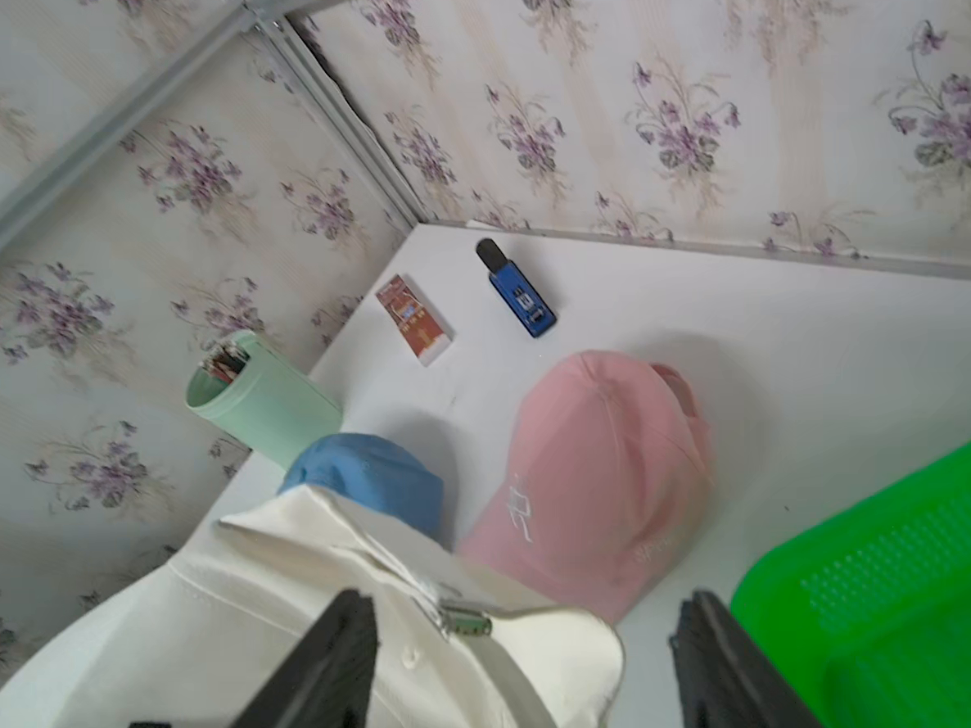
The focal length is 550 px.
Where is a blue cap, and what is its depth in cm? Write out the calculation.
Position in the image: (363, 467)
Edge pixels: (300, 455), (441, 498)
Span in the image = √((441 − 300)² + (498 − 455)²) = 147 px
True span ≈ 14.8 cm
Depth = focal length × true span / span in the image = 550 × 14.8 / 147 = 55.4 cm
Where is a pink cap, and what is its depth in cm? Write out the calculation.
Position in the image: (587, 522)
Edge pixels: (513, 440), (698, 521)
Span in the image = √((698 − 513)² + (521 − 440)²) = 202 px
True span ≈ 15.8 cm
Depth = focal length × true span / span in the image = 550 × 15.8 / 202 = 43.0 cm
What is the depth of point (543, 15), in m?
0.567
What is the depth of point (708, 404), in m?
0.517
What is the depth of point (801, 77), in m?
0.469
